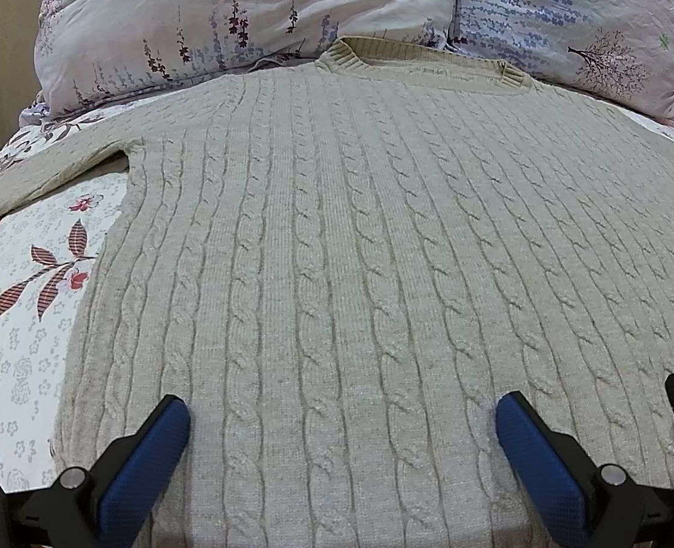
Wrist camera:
distance from the sweater at (377, 267) to the point at (500, 96) is roughly 0.269 metres
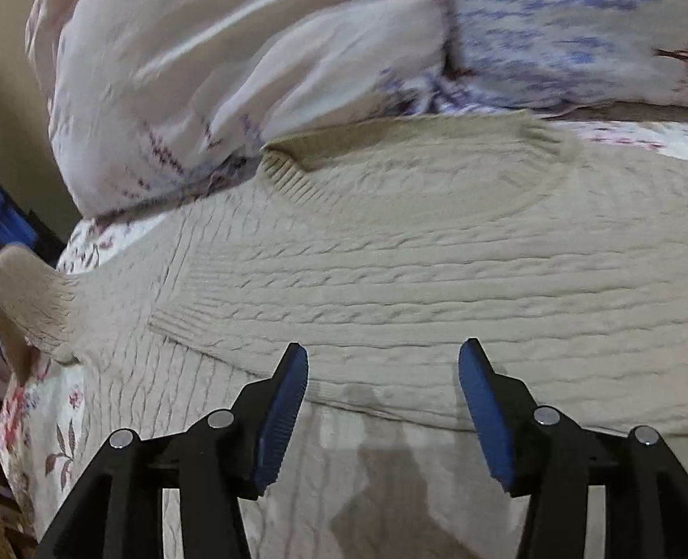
distance from the pillows at (269, 30) to the point at (333, 347) is roughly 0.214 metres
